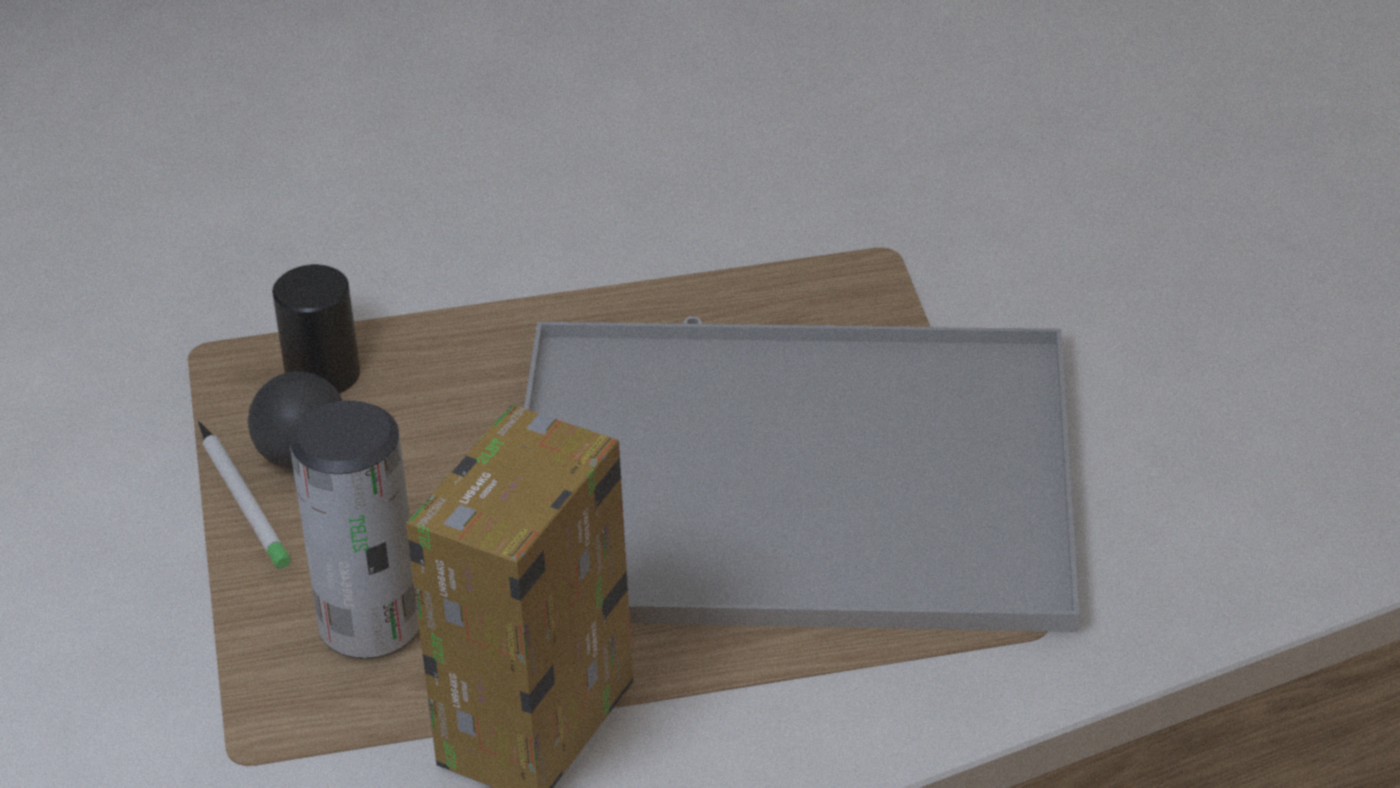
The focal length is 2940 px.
Q1. Width of the cylinder @ column 317, row 324 greater than 0.07 meters?
A1. No.

Q2. How long is it, the cylinder @ column 317, row 324, in m? Leave out the unit.
A2. 0.06

Q3. distance the pen @ column 245, row 499 and the cylinder @ column 317, row 324
(in m) Leave out the unit.
A3. 0.11

